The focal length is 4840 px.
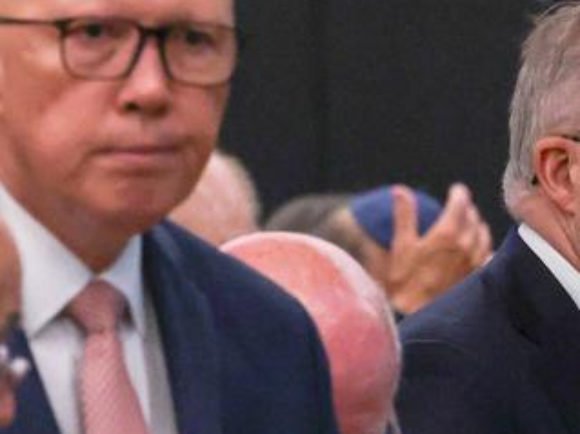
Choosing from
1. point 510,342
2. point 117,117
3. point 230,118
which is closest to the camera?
point 117,117

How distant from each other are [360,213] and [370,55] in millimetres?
2347

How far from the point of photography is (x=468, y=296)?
18.9ft

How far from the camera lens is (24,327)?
4268mm

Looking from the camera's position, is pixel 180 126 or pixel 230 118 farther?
pixel 230 118

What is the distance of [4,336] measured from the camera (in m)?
3.87

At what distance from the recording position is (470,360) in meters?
5.56

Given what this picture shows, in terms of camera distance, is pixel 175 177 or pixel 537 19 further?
pixel 537 19

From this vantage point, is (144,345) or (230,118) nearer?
(144,345)

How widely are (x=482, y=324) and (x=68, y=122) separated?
5.02 feet

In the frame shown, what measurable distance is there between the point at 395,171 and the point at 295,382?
24.7 feet

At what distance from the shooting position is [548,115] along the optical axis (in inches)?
236

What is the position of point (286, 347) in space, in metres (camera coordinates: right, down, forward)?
(0.00, 0.12, 4.47)

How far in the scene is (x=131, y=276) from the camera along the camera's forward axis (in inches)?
171

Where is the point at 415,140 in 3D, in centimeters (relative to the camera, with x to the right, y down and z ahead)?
(31, -19, 1202)

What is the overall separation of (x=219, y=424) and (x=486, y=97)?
7.77m

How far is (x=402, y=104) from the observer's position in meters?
12.0

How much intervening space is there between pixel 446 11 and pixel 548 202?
6.00 m

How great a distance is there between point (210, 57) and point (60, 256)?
220 mm

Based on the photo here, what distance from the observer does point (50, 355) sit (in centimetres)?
427

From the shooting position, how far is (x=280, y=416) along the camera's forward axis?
14.5ft

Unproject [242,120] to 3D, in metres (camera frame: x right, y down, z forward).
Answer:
(-0.12, -0.24, 11.86)

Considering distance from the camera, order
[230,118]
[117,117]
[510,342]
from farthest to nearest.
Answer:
[230,118]
[510,342]
[117,117]
